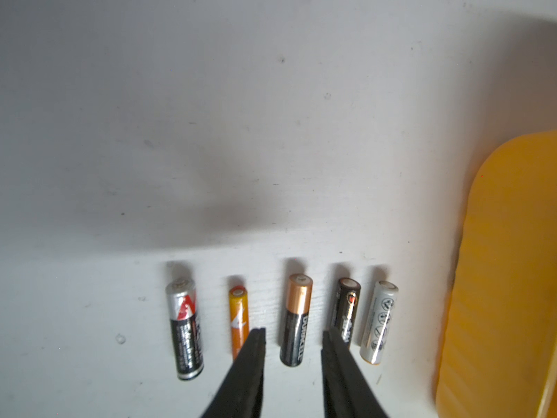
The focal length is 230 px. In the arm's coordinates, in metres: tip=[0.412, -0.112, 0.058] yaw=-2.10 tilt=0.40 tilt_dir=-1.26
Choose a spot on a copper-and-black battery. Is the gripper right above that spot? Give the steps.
Copper-and-black battery: pixel (298, 315)
Going straight down, the gripper lands at: (275, 284)
Gap right in the image ≈ 0.010 m
Gap up in the image ≈ -0.013 m
Image right, in the arm's axes = (cos(yaw), sin(yaw)) = (cos(-2.10), sin(-2.10)) = (-0.505, -0.863)
Image up, in the arm's axes = (-sin(yaw), cos(yaw)) = (0.863, -0.505)
Move = gap right * image right + gap up * image up = 0.010 * (-0.505, -0.863) + (-0.013) * (0.863, -0.505) = (-0.016, -0.002) m
Target = tip + move = (0.412, -0.112) + (-0.016, -0.002) = (0.396, -0.114) m
Distance to move = sqrt((-0.016)^2 + (-0.002)^2) = 0.016 m
Lined up (within 0.02 m)? 0.016 < 0.02, so yes
